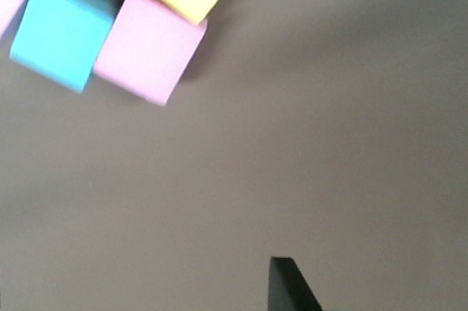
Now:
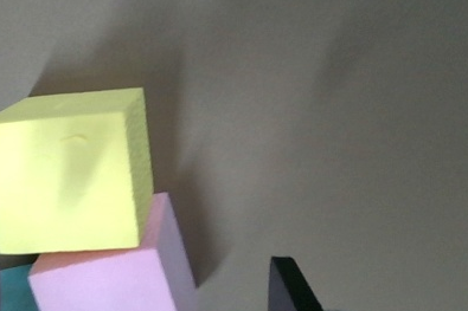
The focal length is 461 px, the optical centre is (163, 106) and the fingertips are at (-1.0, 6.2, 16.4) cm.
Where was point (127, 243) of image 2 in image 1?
[193, 19]
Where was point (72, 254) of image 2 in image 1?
[160, 2]
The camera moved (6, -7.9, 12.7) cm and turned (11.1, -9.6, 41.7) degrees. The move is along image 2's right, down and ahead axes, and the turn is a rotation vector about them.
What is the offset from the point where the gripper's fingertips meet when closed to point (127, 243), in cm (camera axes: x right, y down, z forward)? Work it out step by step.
Match in image 1: (193, 19)
Lens distortion: small
With the camera's turn undone = (193, 19) rotated by (-11.1, 9.6, -41.7) degrees = (229, 76)
Disparity in y = 76 - 243 = -167 px
Pixels from centre = 76 - 106 = -30 px
Depth = (focal length * move down - pixels from centre * move ahead) / disparity = (461 * (-7.9) - (-30) * 12.7) / (-167) = (-3641.9 - (-381)) / (-167) = -3260.9 / (-167) = 19.5 cm
Right of the camera = (x - centre x) * depth / focal length = (127 - 163) * 19.5 / 461 = -1.5 cm
Down from the camera = (y - centre y) * depth / focal length = (243 - 106) * 19.5 / 461 = 5.8 cm
Offset = (right, down, depth) - fingertips = (-1.5, 5.8, 19.5) - (-1.0, 6.2, 16.4) = (-0.5, -0.4, 3.1) cm
Between the fingers? no
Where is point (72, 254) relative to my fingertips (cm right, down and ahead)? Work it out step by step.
Match in image 1: (160, 2)
Lens distortion: small
With the camera's turn undone = (160, 2) rotated by (-11.1, 9.6, -41.7) degrees = (194, 86)
Disparity in y = 86 - 254 = -168 px
Pixels from centre = 86 - 106 = -20 px
Depth = (focal length * move down - pixels from centre * move ahead) / disparity = (461 * (-7.9) - (-20) * 12.7) / (-168) = (-3641.9 - (-254)) / (-168) = -3387.9 / (-168) = 20.2 cm
Right of the camera = (x - centre x) * depth / focal length = (72 - 163) * 20.2 / 461 = -4.0 cm
Down from the camera = (y - centre y) * depth / focal length = (254 - 106) * 20.2 / 461 = 6.5 cm
Offset = (right, down, depth) - fingertips = (-4.0, 6.5, 20.2) - (-1.0, 6.2, 16.4) = (-3.0, 0.3, 3.8) cm
Between the fingers? no
